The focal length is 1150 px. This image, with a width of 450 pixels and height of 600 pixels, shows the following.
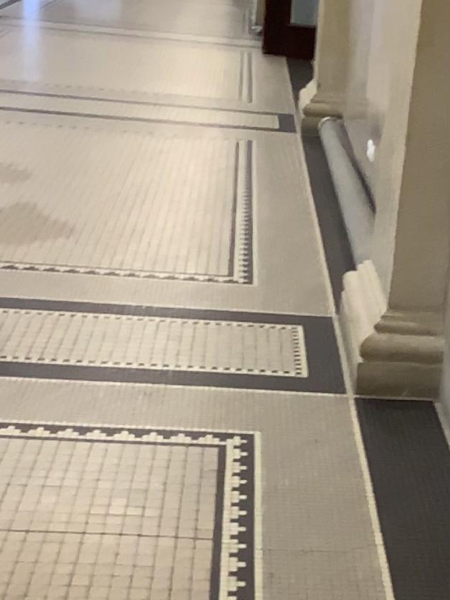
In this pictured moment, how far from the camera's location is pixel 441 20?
3.37m

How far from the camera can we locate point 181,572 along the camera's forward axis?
2.67 metres

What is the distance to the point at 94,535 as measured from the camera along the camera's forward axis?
2.81 m

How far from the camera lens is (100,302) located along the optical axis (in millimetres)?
4329

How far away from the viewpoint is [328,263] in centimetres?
479

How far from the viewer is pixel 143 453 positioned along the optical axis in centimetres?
323

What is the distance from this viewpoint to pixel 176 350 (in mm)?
3930

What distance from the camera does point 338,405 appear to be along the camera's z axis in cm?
359

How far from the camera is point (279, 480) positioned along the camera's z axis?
3.11m
